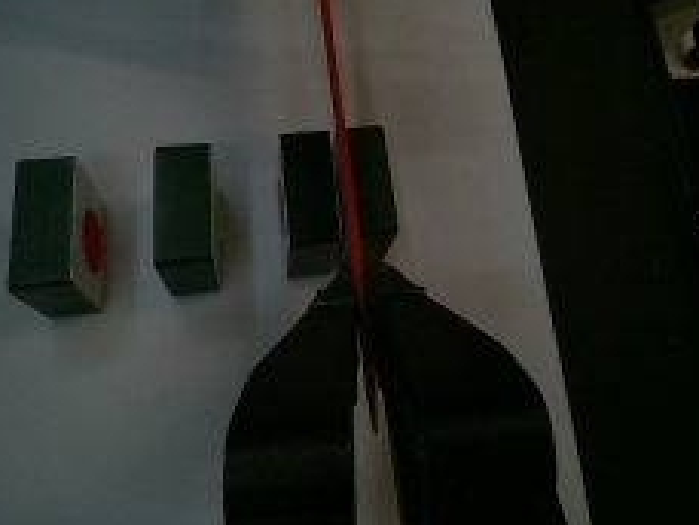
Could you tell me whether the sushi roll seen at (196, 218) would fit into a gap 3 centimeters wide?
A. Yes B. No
A
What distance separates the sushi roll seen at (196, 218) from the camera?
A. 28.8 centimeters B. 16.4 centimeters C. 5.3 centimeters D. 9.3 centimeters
B
